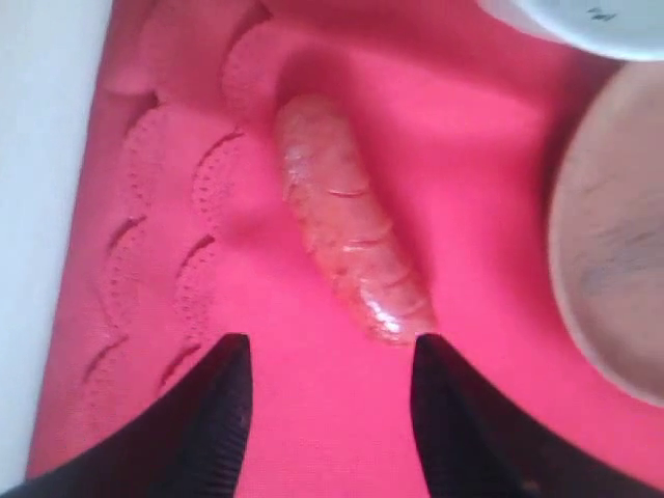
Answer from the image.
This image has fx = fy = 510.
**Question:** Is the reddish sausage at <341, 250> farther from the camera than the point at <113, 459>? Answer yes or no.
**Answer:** Yes

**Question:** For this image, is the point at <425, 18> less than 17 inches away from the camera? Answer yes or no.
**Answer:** Yes

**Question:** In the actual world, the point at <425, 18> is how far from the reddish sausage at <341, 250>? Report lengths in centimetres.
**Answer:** Approx. 8.9 centimetres

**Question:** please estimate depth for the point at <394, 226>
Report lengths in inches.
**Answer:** Approx. 7.4 inches

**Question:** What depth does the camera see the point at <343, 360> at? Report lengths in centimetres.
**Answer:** Approx. 19.2 centimetres

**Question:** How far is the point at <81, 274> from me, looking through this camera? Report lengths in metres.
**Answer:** Approx. 0.165 metres

